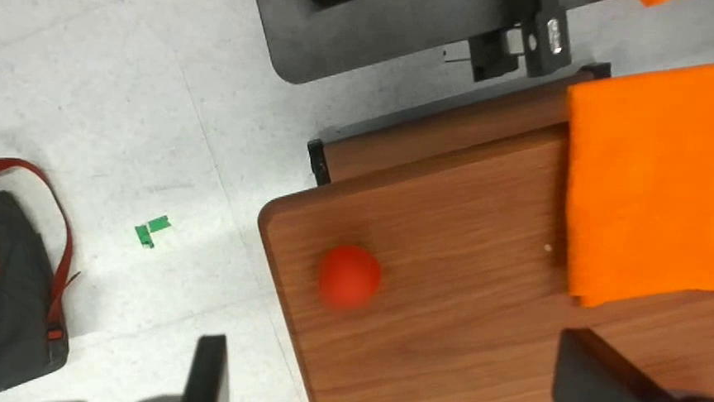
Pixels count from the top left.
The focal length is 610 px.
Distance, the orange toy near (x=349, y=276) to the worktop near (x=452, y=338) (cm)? 10.7
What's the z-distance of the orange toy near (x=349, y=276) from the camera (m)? 0.397
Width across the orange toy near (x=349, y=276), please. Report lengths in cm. 4.5
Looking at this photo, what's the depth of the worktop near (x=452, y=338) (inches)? 17.7
